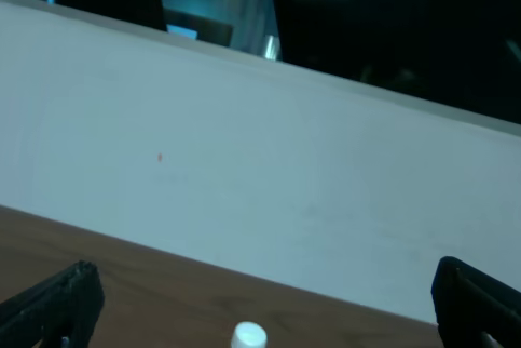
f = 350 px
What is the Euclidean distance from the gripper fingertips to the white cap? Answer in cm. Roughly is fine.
25 centimeters
